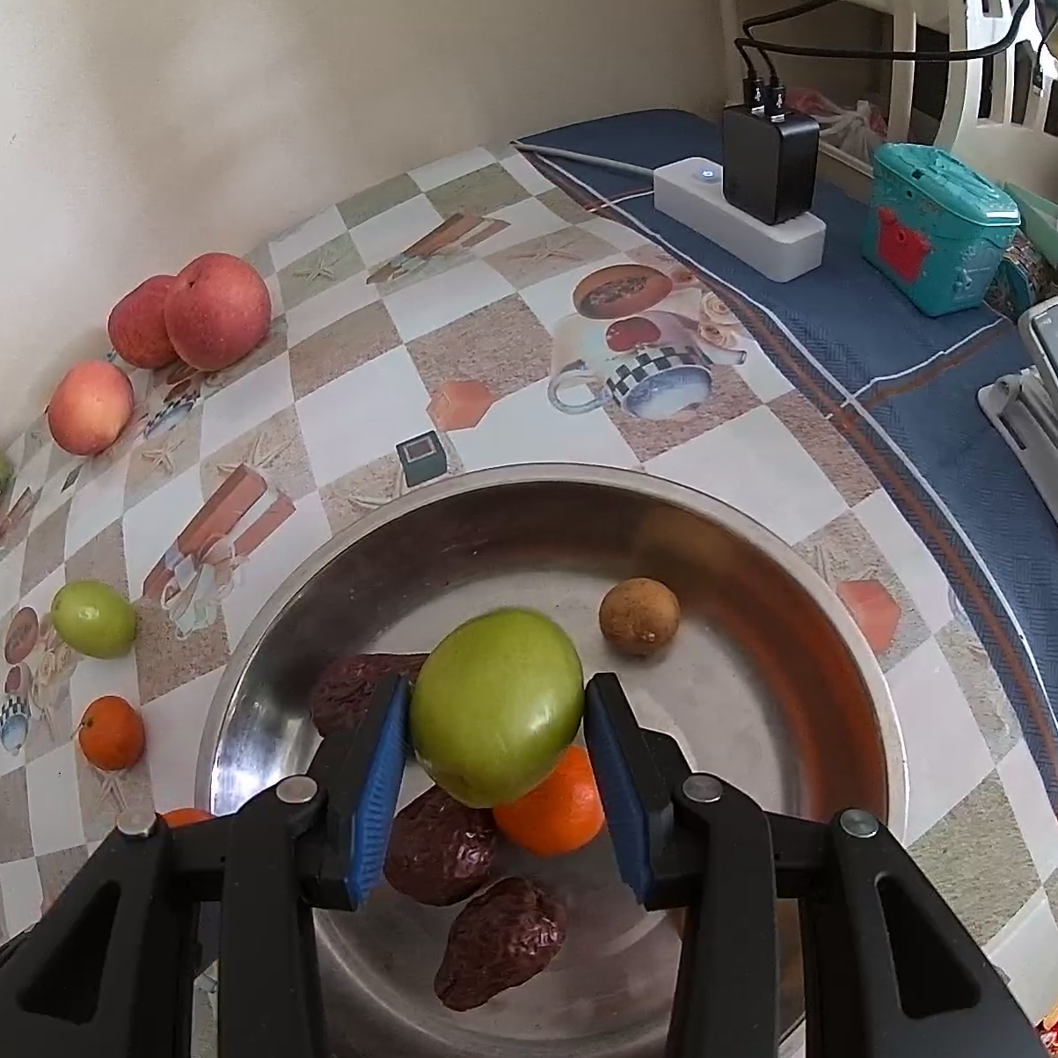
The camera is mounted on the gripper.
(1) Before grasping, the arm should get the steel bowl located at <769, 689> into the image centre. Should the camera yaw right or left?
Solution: right
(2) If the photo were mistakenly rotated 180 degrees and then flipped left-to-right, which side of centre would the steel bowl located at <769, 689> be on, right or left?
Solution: right
